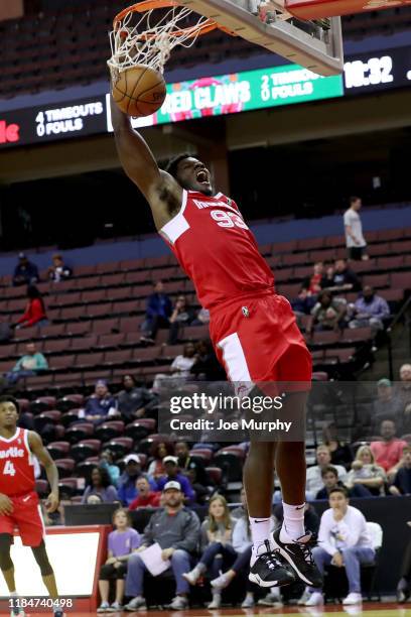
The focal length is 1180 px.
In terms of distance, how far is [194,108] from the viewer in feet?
70.7

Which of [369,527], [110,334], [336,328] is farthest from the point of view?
[110,334]

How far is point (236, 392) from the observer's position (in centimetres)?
560

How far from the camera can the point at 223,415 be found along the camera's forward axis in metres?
5.80

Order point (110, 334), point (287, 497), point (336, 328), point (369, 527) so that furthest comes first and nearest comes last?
point (110, 334)
point (336, 328)
point (369, 527)
point (287, 497)

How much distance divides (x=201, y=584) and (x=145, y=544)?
71 cm

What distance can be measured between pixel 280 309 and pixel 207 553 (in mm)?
6572

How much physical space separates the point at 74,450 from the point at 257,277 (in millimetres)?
10614

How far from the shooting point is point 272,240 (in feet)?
77.2

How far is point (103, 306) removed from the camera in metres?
21.7

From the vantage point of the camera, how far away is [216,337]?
5.75 m

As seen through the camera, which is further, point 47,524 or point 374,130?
point 374,130

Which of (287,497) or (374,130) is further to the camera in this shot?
(374,130)

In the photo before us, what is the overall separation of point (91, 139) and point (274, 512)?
15.0m

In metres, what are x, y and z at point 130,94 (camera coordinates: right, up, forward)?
(-0.37, 1.04, 5.75)

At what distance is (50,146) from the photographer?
25.8m

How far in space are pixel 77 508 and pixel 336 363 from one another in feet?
15.2

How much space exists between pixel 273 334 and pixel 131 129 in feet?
4.02

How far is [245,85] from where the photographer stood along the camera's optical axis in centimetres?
2117

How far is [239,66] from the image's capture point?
21203mm

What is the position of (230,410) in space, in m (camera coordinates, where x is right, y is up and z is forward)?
(0.12, -0.50, 5.71)

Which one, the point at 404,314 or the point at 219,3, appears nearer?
the point at 219,3

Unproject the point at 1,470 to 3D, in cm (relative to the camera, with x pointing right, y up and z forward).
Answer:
(-180, -143, 1041)
